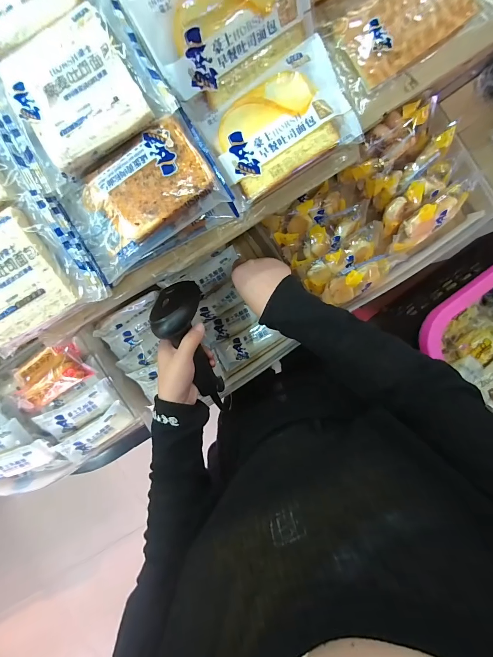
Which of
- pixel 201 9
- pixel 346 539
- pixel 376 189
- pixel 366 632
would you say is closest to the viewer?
pixel 366 632

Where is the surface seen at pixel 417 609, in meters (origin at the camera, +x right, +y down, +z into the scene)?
(0.089, 0.146, 0.155)

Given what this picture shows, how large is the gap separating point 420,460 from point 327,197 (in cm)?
34.9

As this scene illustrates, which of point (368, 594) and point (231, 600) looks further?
point (231, 600)

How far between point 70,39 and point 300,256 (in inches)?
13.06

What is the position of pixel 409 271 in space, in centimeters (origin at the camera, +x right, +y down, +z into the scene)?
(24.1, -8.5, 43.9)

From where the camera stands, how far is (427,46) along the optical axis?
296 mm

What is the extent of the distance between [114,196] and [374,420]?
0.34 metres

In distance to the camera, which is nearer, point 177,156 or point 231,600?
point 231,600

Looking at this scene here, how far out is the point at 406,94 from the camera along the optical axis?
308 millimetres

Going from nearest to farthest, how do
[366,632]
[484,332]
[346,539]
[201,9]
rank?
[366,632]
[346,539]
[201,9]
[484,332]

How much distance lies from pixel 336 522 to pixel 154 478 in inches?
9.05

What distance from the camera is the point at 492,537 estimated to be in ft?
0.57

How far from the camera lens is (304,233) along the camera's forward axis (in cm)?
43.1

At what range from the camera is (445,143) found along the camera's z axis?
1.303 ft

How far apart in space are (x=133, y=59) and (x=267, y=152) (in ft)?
0.45

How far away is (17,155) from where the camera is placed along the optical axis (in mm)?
271

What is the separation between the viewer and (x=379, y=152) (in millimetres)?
417

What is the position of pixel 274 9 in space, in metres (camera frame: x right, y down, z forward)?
(0.024, -0.275, 0.256)

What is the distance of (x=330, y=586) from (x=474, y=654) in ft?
0.22

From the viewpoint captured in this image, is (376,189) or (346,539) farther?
(376,189)

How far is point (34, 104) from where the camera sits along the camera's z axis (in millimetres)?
259

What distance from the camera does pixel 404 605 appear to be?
15.8 cm
